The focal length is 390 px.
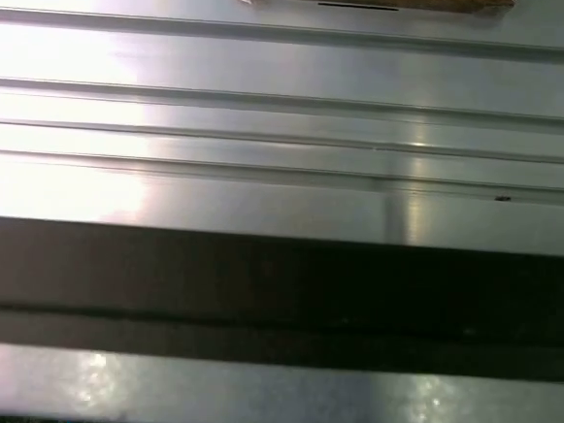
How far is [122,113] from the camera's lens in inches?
8.39

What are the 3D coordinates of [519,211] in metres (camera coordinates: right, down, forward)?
(0.137, 0.000, 0.222)

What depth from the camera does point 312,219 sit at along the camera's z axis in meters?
0.22

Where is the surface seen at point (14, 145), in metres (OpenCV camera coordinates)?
(-0.149, -0.037, 0.210)

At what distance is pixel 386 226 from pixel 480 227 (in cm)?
5.5

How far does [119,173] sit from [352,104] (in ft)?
0.45

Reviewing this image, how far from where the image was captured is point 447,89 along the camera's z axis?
219 mm

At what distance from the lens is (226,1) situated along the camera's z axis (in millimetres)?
216

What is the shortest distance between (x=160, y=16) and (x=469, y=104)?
18.1cm

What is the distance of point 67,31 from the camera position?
21.2 cm

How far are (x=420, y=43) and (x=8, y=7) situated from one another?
233mm

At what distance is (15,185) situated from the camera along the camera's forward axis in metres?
0.21

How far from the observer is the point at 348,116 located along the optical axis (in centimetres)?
21.8

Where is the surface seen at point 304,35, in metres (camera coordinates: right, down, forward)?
(0.013, -0.100, 0.219)

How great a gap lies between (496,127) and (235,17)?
0.16 m

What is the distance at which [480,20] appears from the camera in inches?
8.69

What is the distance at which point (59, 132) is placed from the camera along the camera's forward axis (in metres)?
0.21

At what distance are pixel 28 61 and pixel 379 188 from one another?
0.21m
